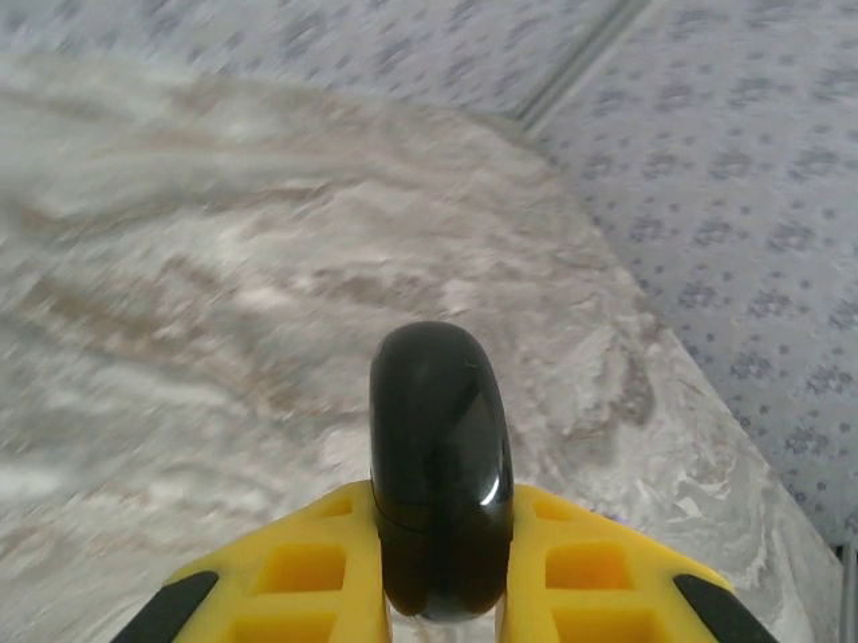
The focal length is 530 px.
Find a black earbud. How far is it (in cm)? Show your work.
Pixel: (443, 468)
Endpoints: (371, 472), (511, 470)
Size in the image = √((511 − 371)² + (472 − 470)²) = 140 px
Real size ≈ 2.0 cm
Distance from the camera = focal length × real size ÷ size in the image = 530 × 2.0 ÷ 140 = 7.6 cm
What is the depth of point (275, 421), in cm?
28.4
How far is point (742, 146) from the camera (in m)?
0.65
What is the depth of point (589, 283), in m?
0.61
